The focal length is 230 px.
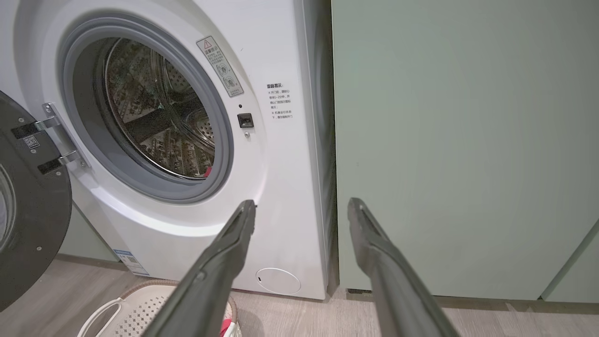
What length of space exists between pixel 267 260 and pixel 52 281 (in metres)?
0.865

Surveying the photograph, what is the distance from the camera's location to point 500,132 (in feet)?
0.945

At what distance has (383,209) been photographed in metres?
0.385

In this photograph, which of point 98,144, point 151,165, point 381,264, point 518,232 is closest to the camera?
point 381,264

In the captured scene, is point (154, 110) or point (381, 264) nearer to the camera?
point (381, 264)

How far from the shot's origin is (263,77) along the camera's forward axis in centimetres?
29.6

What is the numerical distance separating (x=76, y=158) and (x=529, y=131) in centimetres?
78.6

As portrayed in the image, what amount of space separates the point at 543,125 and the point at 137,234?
0.795m

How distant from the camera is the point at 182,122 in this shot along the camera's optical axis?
2.511ft

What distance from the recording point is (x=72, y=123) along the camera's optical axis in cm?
42.5

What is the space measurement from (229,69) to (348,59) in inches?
6.40

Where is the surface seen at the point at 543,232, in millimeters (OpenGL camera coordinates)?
(406, -104, -359)

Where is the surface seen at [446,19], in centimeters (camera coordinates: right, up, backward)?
(15.8, 16.0, -23.6)

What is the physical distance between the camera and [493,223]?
0.365 metres

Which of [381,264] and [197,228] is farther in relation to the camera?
[197,228]

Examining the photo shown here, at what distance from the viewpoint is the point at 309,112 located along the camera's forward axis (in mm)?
319

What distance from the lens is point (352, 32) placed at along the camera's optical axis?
257 millimetres

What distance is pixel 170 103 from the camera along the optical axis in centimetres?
72.4

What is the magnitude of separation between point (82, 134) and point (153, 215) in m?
0.220

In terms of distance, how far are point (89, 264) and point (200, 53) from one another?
0.955 m

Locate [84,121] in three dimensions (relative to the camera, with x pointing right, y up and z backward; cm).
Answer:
(-41.4, 9.2, -42.6)

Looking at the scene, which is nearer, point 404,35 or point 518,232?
point 404,35

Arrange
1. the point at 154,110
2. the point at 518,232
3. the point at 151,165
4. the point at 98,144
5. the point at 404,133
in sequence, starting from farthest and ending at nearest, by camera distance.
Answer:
the point at 154,110
the point at 151,165
the point at 98,144
the point at 518,232
the point at 404,133
